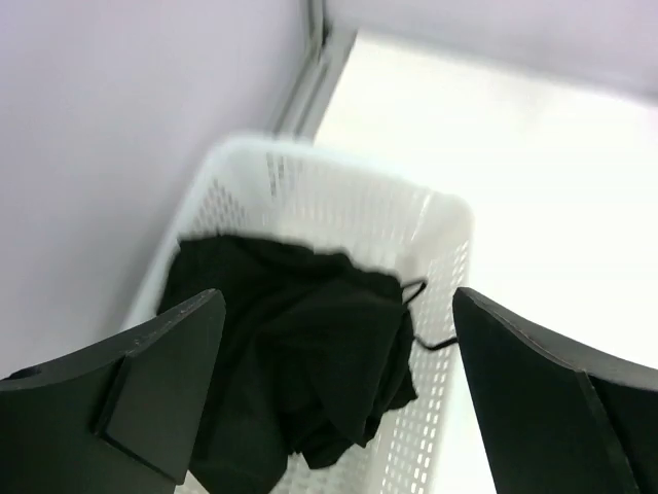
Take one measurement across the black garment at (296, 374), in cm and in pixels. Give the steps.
Real size ≈ 19.7 cm
Opposite edges: (271, 241), (315, 467)
Apparent size = sqrt((315 - 271)^2 + (467 - 241)^2) = 230 px
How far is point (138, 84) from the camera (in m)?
0.299
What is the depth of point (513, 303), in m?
0.421
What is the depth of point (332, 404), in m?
0.271
